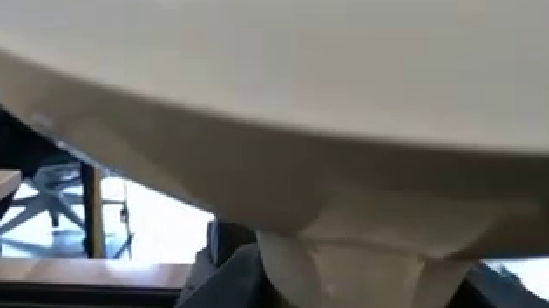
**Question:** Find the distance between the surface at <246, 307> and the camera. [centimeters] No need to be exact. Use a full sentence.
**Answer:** The distance between the lens and the surface at <246, 307> is 8 centimeters.

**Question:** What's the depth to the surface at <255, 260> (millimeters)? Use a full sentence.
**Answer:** The camera sees the surface at <255, 260> at a depth of 98 millimeters.

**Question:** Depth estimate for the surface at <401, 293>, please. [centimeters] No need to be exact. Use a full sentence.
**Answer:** Measured from the camera, the surface at <401, 293> is 8 centimeters away.

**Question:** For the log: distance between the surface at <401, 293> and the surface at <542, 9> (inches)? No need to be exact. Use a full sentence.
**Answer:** distance from the surface at <401, 293> to the surface at <542, 9> is roughly 2 inches

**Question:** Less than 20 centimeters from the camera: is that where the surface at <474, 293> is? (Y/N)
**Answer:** Y

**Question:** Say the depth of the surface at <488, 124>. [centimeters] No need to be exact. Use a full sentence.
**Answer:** The surface at <488, 124> is at a depth of 4 centimeters.

